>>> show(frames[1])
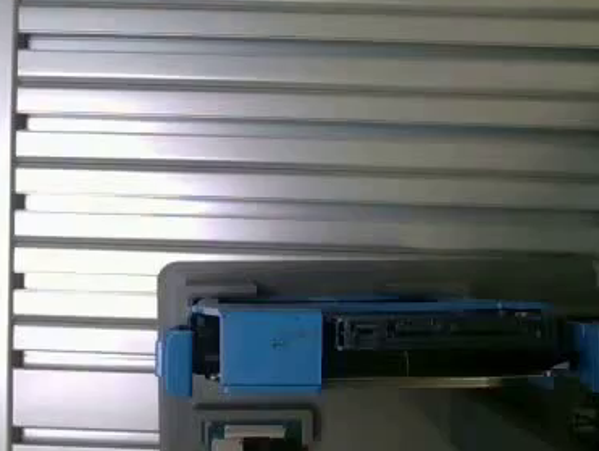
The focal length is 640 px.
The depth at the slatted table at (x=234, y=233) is 318 mm.
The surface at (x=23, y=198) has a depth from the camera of 310 mm.
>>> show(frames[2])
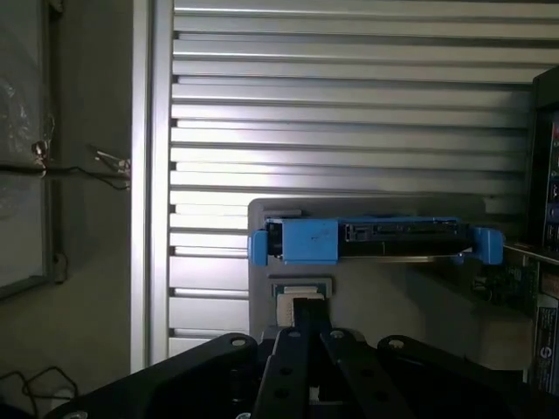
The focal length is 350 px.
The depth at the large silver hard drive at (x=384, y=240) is 164 mm.
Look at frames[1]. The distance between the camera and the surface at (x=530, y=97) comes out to 335 mm.
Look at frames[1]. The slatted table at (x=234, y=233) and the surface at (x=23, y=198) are 109 mm apart.
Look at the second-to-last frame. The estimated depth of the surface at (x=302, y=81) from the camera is 324 mm.
